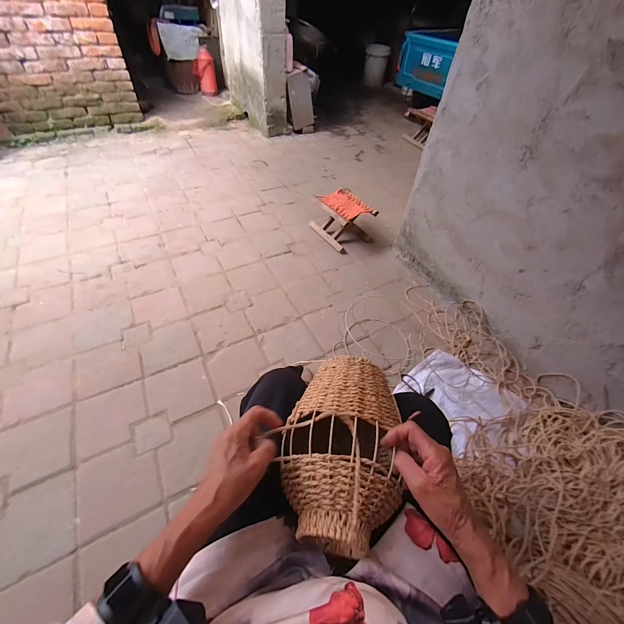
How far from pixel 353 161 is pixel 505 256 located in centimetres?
159.9

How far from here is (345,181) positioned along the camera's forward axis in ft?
6.812

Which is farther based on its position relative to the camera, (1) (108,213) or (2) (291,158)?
(2) (291,158)

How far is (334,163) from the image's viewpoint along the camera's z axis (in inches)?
88.38

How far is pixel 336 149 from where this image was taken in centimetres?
240.5

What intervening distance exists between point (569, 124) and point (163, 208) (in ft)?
5.859

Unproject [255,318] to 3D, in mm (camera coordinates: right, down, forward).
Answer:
(-232, 26, 1207)

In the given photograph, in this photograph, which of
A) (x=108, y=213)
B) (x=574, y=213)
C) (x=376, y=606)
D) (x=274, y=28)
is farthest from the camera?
(x=274, y=28)

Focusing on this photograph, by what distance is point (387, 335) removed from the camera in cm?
121.3

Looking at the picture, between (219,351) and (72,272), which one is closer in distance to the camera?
(219,351)

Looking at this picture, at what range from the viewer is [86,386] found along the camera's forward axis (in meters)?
0.972

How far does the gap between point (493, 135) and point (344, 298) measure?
765 mm

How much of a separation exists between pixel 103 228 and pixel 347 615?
1837mm

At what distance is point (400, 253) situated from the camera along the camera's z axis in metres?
1.511

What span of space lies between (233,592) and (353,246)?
1464 mm

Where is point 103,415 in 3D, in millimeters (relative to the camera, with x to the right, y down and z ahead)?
(-646, 322, 910)

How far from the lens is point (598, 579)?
707mm

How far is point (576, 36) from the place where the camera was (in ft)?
2.267

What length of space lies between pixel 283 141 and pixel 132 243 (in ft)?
5.191

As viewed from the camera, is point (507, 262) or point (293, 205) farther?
point (293, 205)

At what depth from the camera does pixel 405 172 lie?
6.763 ft

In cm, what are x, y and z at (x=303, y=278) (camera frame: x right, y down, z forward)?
(-4.1, -16.2, 140.5)

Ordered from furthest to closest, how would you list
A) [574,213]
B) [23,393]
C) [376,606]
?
1. [23,393]
2. [574,213]
3. [376,606]
